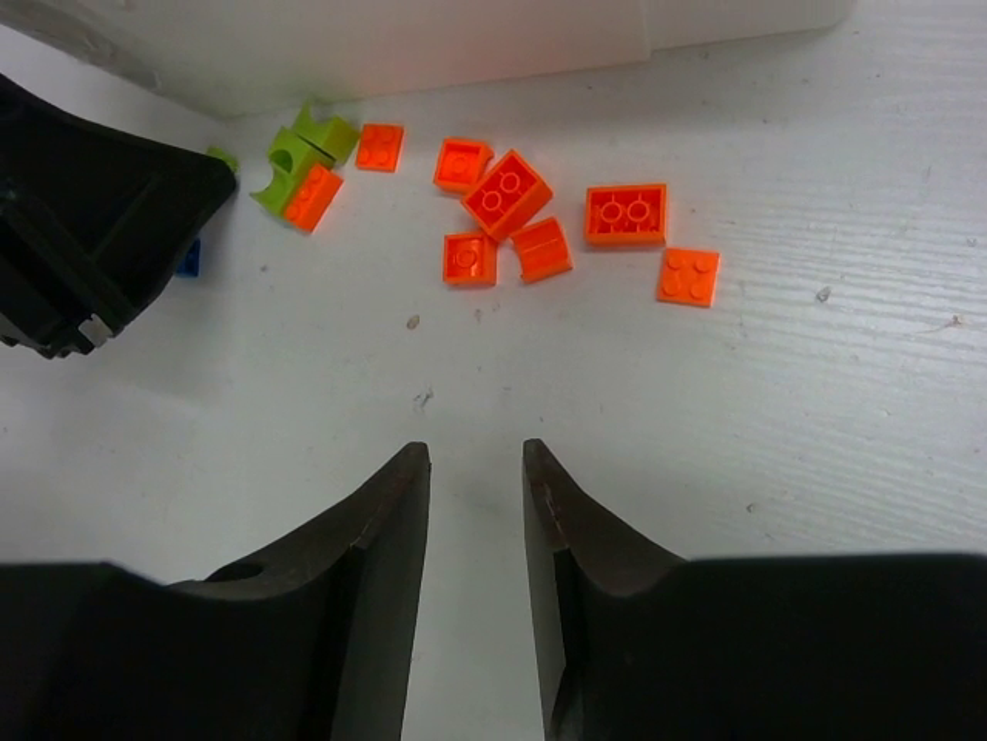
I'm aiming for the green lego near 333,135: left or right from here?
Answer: To grasp the green lego near 333,135, the jaws have to slide left.
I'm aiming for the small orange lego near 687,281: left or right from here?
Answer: To grasp the small orange lego near 687,281, the jaws have to slide right.
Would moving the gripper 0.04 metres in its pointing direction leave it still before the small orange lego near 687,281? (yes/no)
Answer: yes
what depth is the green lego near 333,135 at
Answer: The z-distance from the camera to the green lego near 333,135 is 0.216 metres.
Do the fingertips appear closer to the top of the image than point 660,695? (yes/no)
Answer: Yes.
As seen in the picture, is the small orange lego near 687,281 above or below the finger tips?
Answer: In the picture, the small orange lego near 687,281 is above the finger tips.
